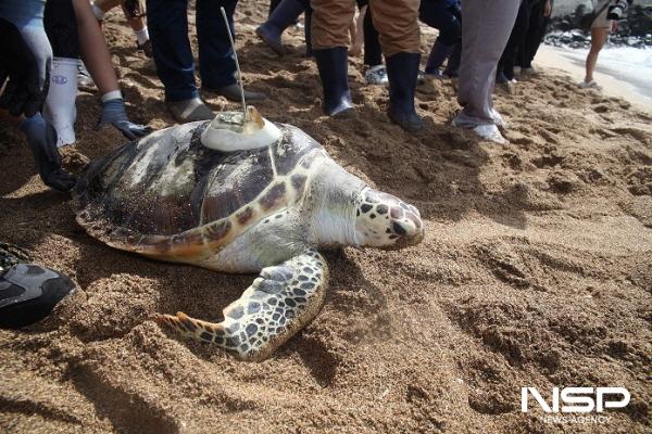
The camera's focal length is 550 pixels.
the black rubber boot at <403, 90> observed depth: 217 cm
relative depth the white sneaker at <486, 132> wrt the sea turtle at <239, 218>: 93 cm
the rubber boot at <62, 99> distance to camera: 165 cm
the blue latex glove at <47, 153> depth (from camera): 144 cm
